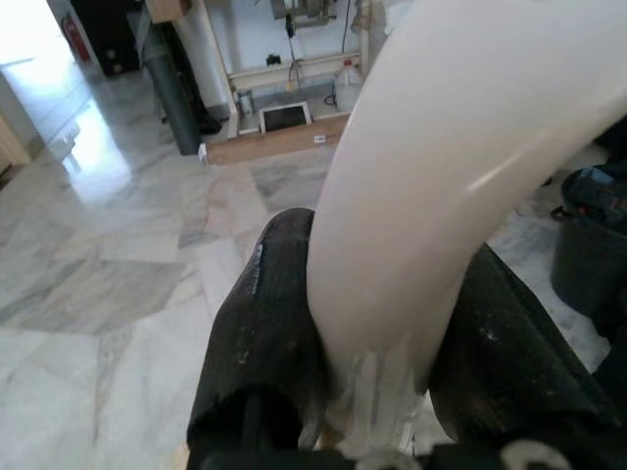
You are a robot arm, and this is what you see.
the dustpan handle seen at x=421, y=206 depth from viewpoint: 0.07 meters
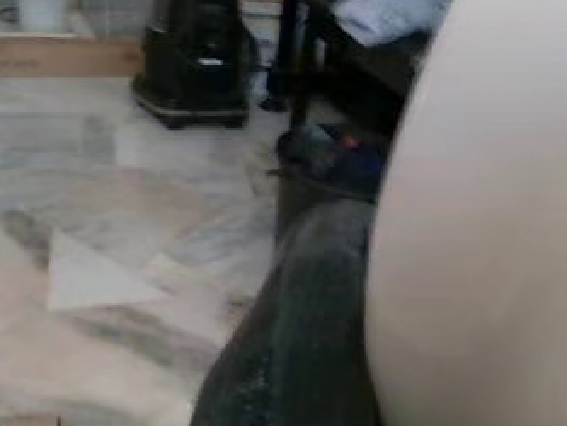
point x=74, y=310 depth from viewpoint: 1.19 meters
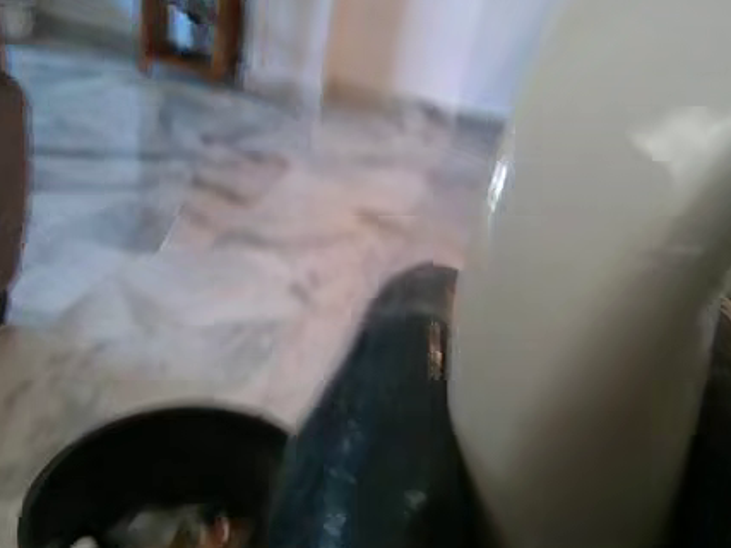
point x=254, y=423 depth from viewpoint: 0.80 meters
